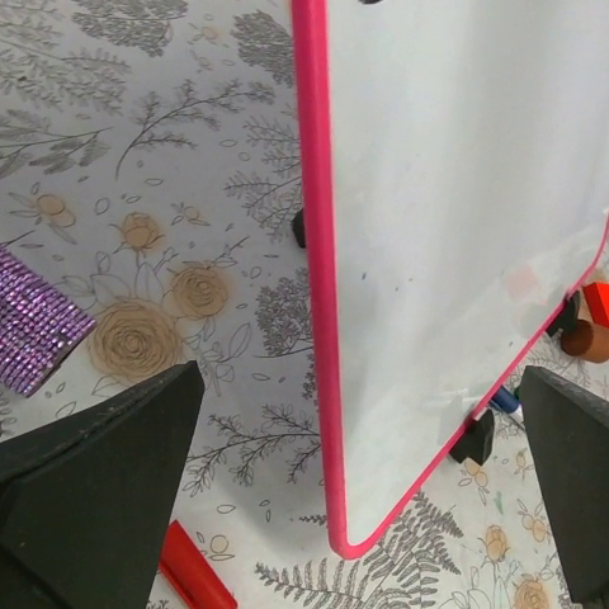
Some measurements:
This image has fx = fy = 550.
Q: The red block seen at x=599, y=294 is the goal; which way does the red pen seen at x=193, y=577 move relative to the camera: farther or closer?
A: farther
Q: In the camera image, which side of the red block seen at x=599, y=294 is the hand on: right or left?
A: left
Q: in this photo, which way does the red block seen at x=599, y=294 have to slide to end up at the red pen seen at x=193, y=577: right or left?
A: left
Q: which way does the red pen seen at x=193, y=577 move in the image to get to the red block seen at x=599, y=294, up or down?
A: up
